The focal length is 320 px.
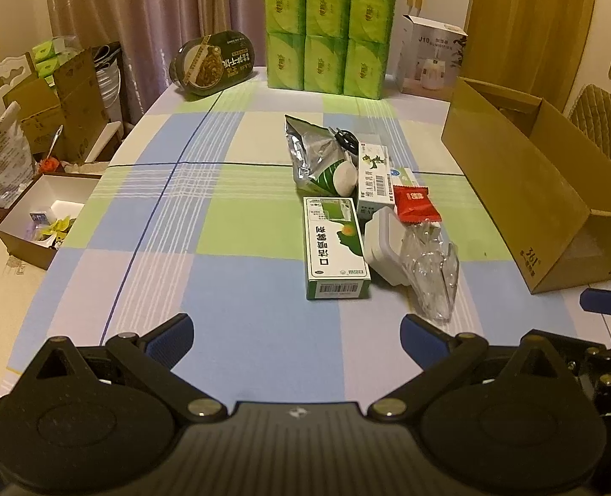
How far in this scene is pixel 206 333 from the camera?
0.268m

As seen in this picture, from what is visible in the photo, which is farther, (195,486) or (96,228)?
(96,228)

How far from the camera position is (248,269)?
12.57 inches

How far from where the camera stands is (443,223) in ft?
1.255

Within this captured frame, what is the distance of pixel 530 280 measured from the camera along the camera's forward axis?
30.8cm

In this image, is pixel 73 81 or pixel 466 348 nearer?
pixel 466 348

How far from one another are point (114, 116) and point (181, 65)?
1.143 m

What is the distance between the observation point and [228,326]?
0.901ft

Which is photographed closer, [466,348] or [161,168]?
[466,348]

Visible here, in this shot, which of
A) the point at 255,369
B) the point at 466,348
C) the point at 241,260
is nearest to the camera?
the point at 466,348

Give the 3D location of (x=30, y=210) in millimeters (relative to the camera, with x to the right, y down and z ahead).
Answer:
(-807, -106, 668)

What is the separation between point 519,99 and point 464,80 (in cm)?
13.5

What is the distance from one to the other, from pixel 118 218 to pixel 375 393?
357 mm

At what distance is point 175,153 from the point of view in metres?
0.454

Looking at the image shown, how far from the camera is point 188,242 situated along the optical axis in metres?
0.338

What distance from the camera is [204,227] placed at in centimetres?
35.5

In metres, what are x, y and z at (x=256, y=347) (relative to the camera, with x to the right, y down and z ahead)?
(-0.042, 0.086, 0.264)

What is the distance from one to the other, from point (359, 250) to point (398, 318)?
7.5 centimetres

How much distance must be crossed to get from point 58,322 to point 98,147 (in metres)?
1.158

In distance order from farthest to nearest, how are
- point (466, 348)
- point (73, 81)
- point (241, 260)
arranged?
point (73, 81)
point (241, 260)
point (466, 348)

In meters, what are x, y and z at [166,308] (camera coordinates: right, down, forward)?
(-0.133, 0.058, 0.281)

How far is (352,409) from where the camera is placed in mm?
61

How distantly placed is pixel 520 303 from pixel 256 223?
325 mm
